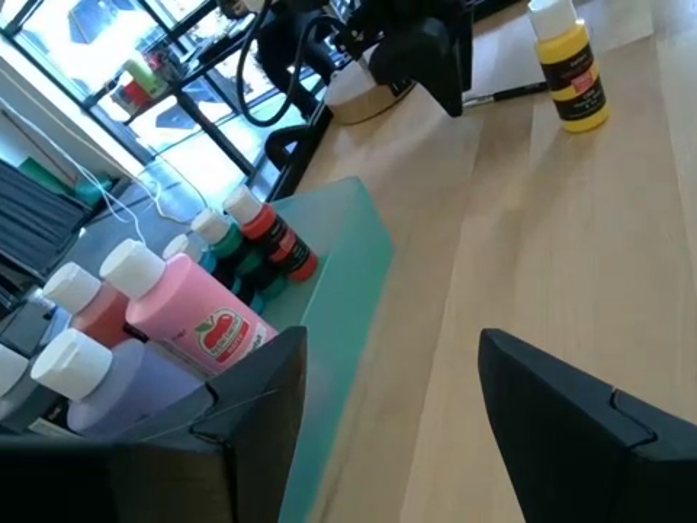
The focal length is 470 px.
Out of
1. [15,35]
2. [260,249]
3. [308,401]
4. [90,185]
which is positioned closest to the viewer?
[308,401]

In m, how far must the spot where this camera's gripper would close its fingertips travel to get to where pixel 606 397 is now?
0.048

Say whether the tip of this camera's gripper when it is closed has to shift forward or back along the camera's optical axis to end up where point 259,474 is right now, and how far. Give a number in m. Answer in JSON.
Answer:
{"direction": "back", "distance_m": 0.040}

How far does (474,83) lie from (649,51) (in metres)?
0.168

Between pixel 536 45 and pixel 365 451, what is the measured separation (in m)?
0.294

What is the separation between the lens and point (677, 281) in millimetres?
242

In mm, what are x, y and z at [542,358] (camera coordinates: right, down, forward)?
(37, 18, 88)

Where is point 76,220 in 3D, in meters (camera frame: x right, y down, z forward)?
(-2.522, -0.383, 4.331)

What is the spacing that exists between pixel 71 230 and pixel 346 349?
462.6 centimetres

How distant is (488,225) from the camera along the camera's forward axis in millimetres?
347

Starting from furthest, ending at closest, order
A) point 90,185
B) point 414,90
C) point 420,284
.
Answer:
point 90,185
point 414,90
point 420,284

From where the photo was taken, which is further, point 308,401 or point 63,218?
point 63,218

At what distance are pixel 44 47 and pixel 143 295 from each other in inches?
184.91

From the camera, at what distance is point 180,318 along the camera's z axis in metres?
0.256

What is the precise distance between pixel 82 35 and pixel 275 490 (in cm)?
470.4

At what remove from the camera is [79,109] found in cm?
410.6

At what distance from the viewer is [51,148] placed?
414.6cm

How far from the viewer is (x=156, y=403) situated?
225 millimetres

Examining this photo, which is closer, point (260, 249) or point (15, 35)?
point (260, 249)

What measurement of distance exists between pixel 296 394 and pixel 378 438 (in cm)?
21.1

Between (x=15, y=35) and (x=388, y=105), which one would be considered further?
(x=15, y=35)

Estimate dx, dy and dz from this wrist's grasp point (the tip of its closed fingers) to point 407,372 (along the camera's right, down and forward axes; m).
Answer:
(0.028, 0.052, 0.194)

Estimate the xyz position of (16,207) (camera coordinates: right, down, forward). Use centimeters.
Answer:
(-274.6, -45.1, 385.8)

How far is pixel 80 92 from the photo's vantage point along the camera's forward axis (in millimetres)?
4086

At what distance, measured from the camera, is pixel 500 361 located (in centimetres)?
9.2

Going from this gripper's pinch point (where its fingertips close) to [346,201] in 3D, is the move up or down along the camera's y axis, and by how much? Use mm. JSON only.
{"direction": "up", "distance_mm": 69}

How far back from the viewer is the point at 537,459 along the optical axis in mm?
79
